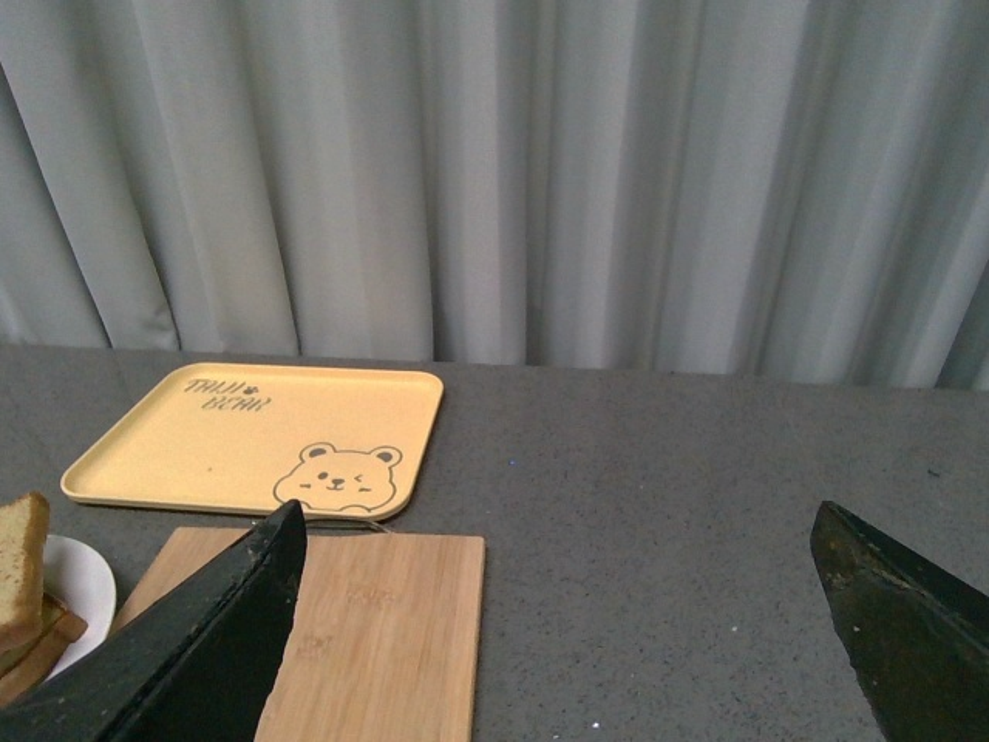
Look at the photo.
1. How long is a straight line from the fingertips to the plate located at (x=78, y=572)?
Around 17.6 inches.
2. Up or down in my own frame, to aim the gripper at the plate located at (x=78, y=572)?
Down.
